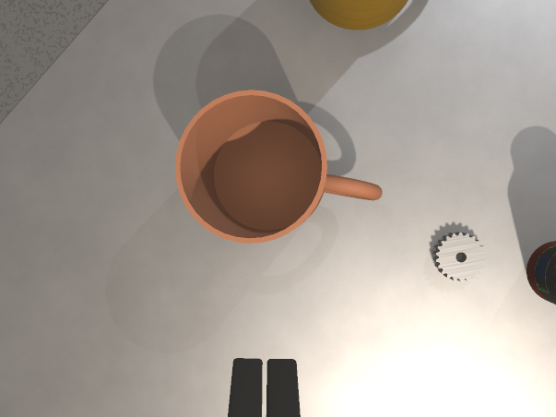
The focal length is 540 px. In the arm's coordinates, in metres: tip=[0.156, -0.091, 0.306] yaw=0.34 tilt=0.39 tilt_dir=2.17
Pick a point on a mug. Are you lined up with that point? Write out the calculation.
Mug: pixel (256, 168)
Spot straight below the gripper: (307, 255)
Error right in the picture ≈ -0.040 m
Error up in the picture ≈ 0.065 m
Picture right, in the arm's axes = (cos(yaw), sin(yaw)) = (cos(0.34), sin(0.34)) = (0.943, 0.333)
Picture up, in the arm's axes = (-sin(yaw), cos(yaw)) = (-0.333, 0.943)
Move = error right × picture right + error up × picture up = -0.040 × (0.943, 0.333) + 0.065 × (-0.333, 0.943) = (-0.059, 0.048) m
Target = tip + move = (0.156, -0.091) + (-0.059, 0.048) = (0.097, -0.043) m
Distance to move = √((-0.059)² + 0.048²) = 0.076 m
Lined up (within 0.02 m)? 0.076 ≥ 0.02, so no
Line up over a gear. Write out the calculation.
Gear: pixel (467, 259)
Spot straight below the gripper: (307, 255)
Error right in the picture ≈ 0.114 m
Error up in the picture ≈ 0.000 m
Picture right, in the arm's axes = (cos(yaw), sin(yaw)) = (cos(0.34), sin(0.34)) = (0.943, 0.333)
Picture up, in the arm's axes = (-sin(yaw), cos(yaw)) = (-0.333, 0.943)
Move = error right × picture right + error up × picture up = 0.114 × (0.943, 0.333) + 0.000 × (-0.333, 0.943) = (0.108, 0.038) m
Target = tip + move = (0.156, -0.091) + (0.108, 0.038) = (0.264, -0.053) m
Distance to move = √(0.108² + 0.038²) = 0.114 m
Lined up already (within 0.02 m)? 0.114 ≥ 0.02, so no
